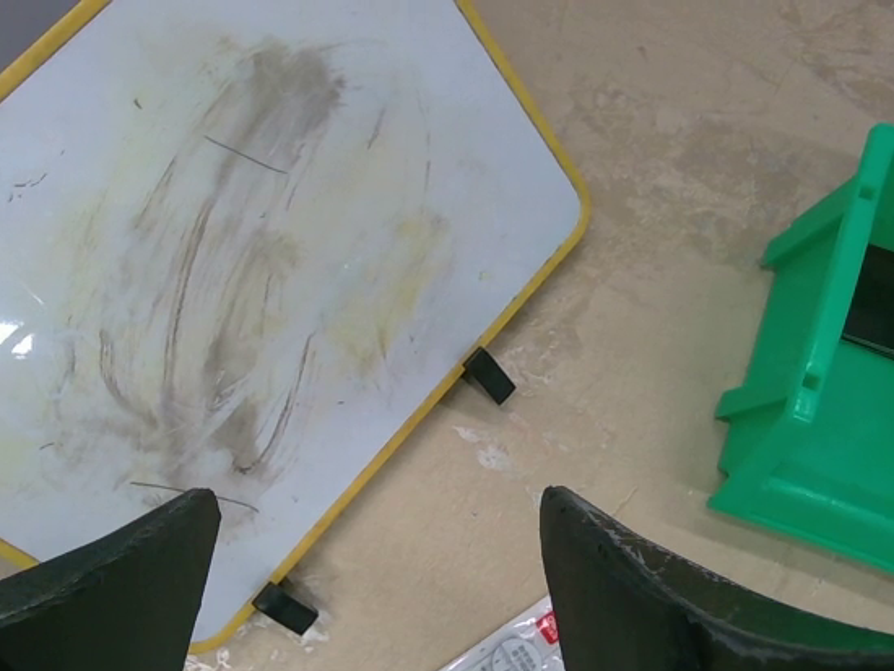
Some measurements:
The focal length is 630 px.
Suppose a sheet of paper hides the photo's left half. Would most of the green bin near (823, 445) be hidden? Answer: no
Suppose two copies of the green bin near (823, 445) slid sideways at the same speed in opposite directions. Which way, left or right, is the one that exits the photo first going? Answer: right
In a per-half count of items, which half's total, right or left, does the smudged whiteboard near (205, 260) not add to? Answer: right
